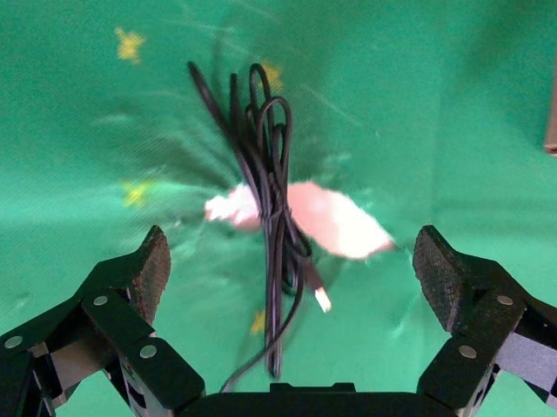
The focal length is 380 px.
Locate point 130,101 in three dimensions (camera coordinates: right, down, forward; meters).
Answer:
(-0.070, -0.051, 0.177)

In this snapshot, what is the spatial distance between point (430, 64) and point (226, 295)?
166 millimetres

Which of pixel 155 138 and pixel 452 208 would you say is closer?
pixel 155 138

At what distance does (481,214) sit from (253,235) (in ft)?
0.441

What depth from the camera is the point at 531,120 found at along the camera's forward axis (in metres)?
0.227

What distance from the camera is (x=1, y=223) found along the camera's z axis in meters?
0.168

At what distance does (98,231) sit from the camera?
0.584 ft

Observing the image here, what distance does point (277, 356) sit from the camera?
20.0 centimetres

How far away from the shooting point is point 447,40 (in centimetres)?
21.1

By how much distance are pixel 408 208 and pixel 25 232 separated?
0.194 meters

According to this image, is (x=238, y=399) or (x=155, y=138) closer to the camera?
(x=238, y=399)

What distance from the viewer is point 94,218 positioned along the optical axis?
0.177 m

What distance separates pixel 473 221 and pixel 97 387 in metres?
0.222

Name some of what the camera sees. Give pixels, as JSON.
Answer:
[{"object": "mouse cable", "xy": [271, 204]}]

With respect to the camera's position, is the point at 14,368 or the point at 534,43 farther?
the point at 534,43

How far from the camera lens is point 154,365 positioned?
7.8 cm

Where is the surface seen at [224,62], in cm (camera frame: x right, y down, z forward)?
(-2.7, -7.2, 18.5)

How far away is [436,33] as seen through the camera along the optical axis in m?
0.210
